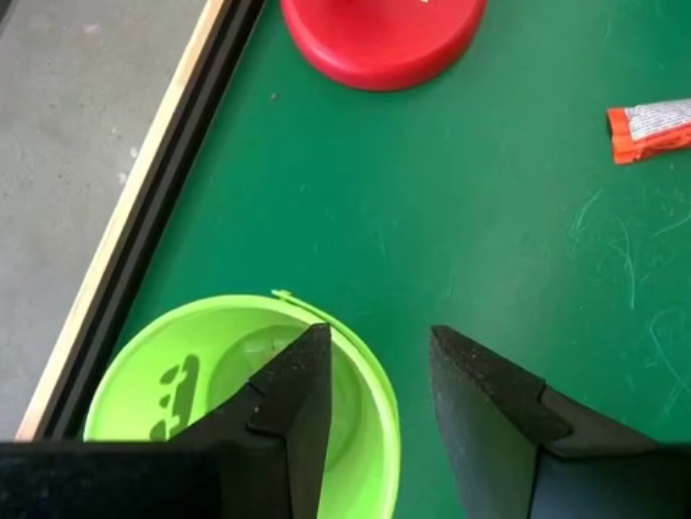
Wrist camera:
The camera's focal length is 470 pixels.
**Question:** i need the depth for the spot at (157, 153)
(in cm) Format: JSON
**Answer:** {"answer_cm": 33.0}

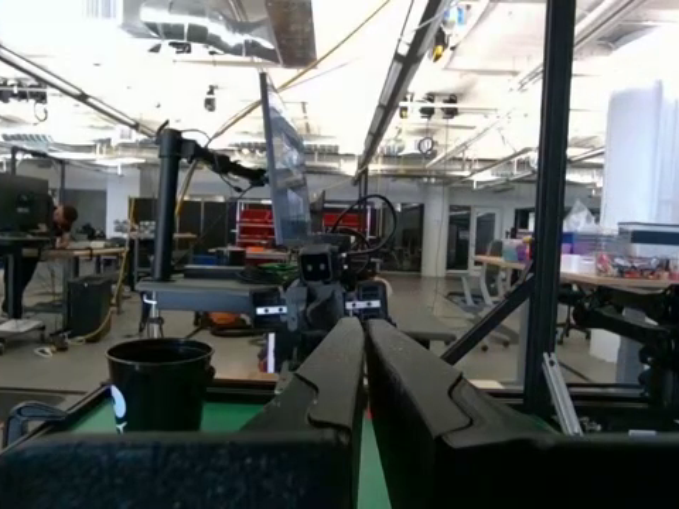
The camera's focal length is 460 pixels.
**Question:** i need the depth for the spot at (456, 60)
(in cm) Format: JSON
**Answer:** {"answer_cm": 419.7}

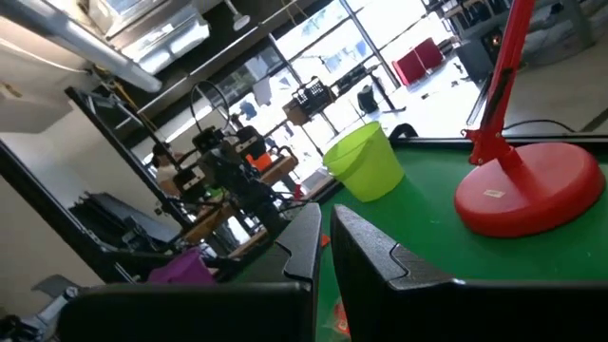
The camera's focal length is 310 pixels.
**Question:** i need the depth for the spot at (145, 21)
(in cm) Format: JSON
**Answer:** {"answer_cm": 340.9}

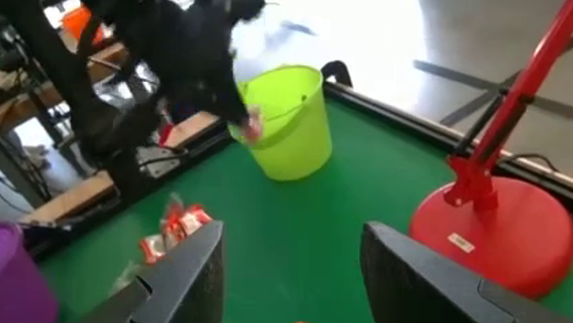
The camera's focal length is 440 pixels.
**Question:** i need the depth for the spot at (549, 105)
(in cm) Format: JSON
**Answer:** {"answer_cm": 186.5}

